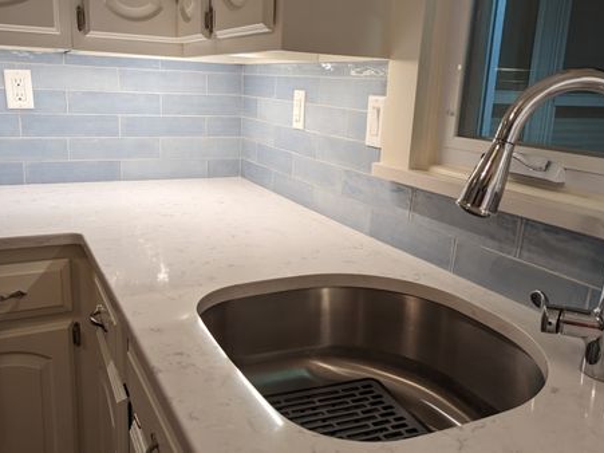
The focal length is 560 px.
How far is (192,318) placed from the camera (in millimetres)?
882

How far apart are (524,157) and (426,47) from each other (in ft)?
1.05

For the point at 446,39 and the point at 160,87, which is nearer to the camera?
the point at 446,39

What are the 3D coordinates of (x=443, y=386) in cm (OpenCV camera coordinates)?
(26, 30, 104)

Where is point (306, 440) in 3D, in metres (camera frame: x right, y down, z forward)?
(0.00, 0.22, 0.59)

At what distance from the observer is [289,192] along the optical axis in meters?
1.80

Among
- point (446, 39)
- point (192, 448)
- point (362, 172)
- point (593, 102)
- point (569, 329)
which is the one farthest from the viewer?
point (362, 172)

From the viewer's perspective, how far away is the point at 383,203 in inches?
53.3

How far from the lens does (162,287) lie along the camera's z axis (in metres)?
1.00

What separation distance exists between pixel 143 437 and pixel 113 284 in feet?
0.89

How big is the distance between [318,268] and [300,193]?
629 mm

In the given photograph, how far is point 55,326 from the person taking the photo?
1.42m

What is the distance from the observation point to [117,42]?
155cm

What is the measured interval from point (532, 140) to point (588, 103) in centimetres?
12

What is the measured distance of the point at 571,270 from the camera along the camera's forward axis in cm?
90

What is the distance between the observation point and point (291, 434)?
0.60m

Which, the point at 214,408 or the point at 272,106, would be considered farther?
the point at 272,106

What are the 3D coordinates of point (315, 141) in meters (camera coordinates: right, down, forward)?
(0.04, -0.25, 1.64)

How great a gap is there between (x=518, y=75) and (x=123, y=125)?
134cm

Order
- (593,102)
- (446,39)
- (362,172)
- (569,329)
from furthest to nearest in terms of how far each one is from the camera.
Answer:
(362,172), (446,39), (593,102), (569,329)

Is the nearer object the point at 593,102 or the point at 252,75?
the point at 593,102

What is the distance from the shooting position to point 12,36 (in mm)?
1448

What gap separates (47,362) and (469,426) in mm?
1164
